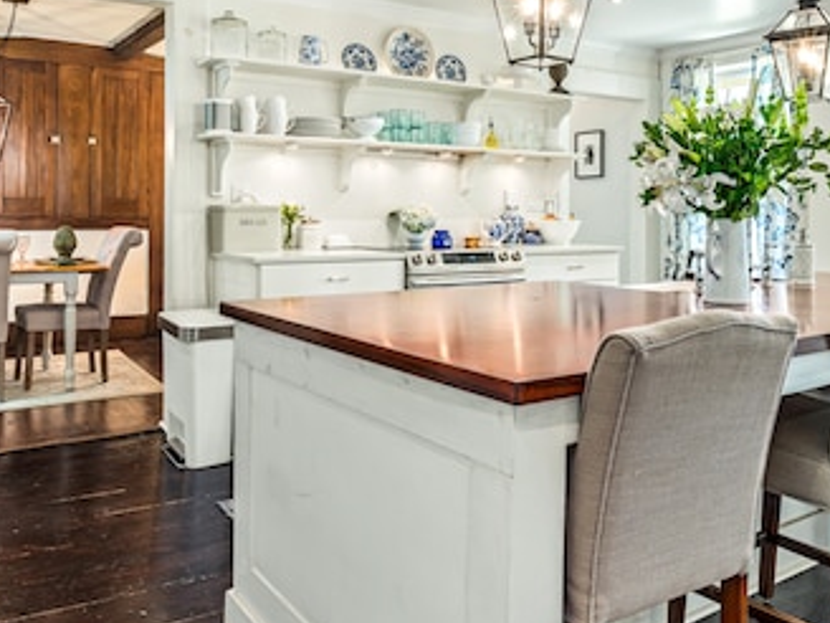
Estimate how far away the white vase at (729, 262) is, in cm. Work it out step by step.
Endpoints: (728, 218), (727, 306)
Physical size ~ 27.5 cm
Size in pixels = sqrt((728 - 727)**2 + (306 - 218)**2) = 88 px
Focal length ~ 840 px
Depth = focal length * physical size / size in pixels = 840 * 27.5 / 88 = 262.5 cm
